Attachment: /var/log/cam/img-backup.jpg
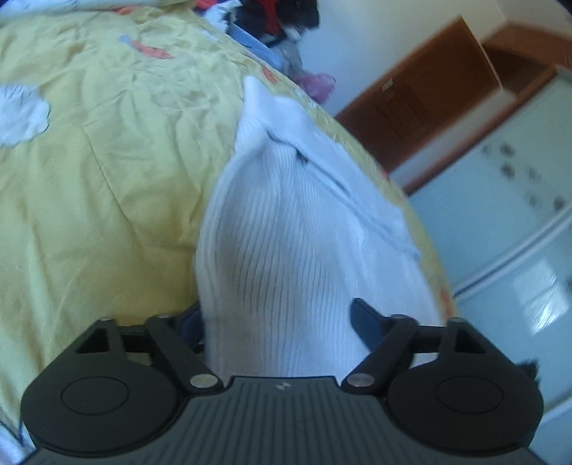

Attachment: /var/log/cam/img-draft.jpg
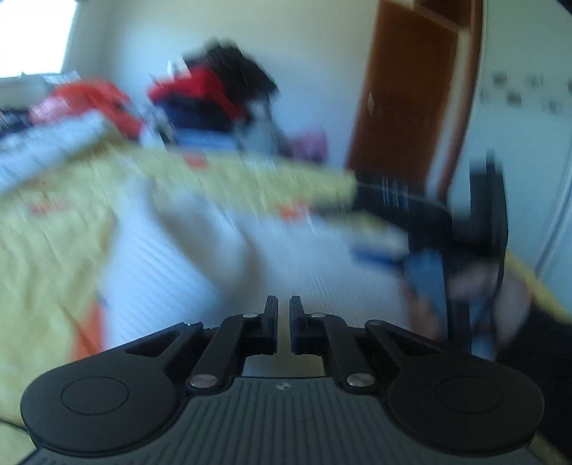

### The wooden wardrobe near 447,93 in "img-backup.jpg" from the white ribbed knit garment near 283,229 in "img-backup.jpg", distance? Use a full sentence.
As the crow flies, the wooden wardrobe near 447,93 in "img-backup.jpg" to the white ribbed knit garment near 283,229 in "img-backup.jpg" is 280.1cm.

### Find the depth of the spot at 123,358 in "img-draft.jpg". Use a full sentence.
The estimated depth of the spot at 123,358 in "img-draft.jpg" from the camera is 6.3cm.

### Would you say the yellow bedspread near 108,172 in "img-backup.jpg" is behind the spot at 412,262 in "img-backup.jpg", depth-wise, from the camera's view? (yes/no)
No.

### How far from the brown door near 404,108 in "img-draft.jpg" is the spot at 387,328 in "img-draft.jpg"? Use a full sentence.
Taking depth into account, the spot at 387,328 in "img-draft.jpg" and the brown door near 404,108 in "img-draft.jpg" are 257.8cm apart.

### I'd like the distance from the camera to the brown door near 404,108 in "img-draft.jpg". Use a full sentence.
The brown door near 404,108 in "img-draft.jpg" sits 207.4cm from the camera.

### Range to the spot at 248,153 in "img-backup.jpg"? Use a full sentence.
Measured from the camera, the spot at 248,153 in "img-backup.jpg" is 22.9cm away.

